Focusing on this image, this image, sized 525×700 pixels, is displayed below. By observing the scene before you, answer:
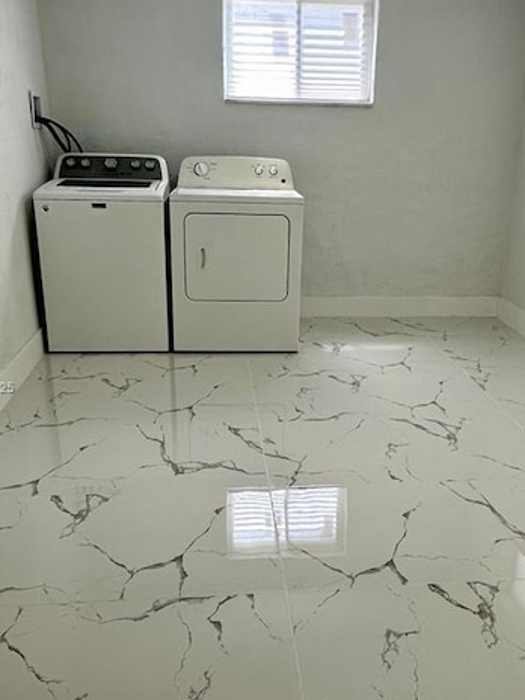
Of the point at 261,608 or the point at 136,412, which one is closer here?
the point at 261,608

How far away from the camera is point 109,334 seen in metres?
3.52

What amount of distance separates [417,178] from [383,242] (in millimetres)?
421

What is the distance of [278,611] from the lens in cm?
168

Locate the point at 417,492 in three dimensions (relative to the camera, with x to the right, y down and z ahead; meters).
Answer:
(0.53, 0.49, 2.22)

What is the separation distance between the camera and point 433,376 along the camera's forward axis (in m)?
3.29

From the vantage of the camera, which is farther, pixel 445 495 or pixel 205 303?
pixel 205 303

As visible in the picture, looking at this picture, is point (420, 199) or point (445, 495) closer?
point (445, 495)

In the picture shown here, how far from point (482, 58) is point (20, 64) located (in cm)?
251

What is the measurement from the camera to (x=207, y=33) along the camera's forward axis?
12.4 ft

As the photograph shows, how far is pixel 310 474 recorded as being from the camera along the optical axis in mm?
2350

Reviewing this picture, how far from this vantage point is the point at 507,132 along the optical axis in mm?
4025

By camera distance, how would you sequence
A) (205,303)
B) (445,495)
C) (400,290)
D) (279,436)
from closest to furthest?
(445,495), (279,436), (205,303), (400,290)

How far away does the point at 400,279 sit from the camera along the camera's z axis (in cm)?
424

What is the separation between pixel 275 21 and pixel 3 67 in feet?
5.14

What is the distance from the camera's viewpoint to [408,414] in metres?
2.85

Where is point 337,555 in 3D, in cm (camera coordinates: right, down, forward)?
(22, 60, 190)

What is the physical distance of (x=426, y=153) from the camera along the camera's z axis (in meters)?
4.02

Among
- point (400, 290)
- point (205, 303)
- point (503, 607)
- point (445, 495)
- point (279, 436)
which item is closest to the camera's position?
point (503, 607)

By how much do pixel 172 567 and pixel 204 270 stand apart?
6.17 ft

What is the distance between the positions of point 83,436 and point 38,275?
124cm

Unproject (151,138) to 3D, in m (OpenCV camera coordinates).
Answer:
(-0.62, -1.20, 3.92)

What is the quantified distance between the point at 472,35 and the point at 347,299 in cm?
167
